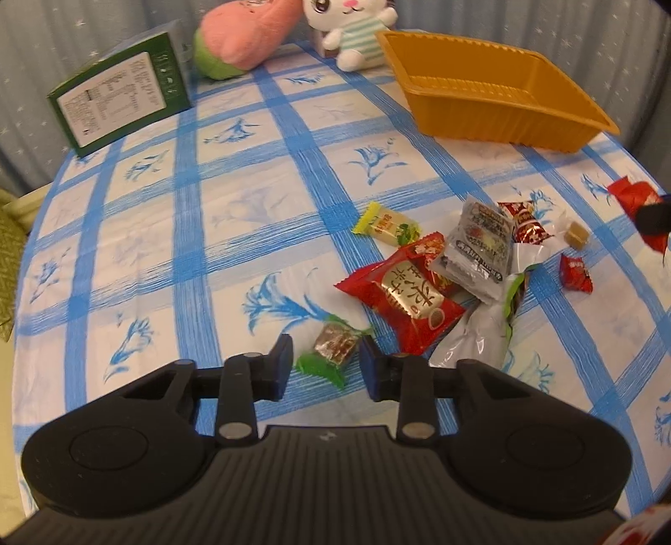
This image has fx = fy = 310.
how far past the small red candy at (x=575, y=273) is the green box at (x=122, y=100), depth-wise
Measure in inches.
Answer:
5.8
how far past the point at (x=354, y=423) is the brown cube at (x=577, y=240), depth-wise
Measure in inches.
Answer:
1.7
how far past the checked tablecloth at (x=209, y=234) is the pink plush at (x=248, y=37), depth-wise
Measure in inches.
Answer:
4.5
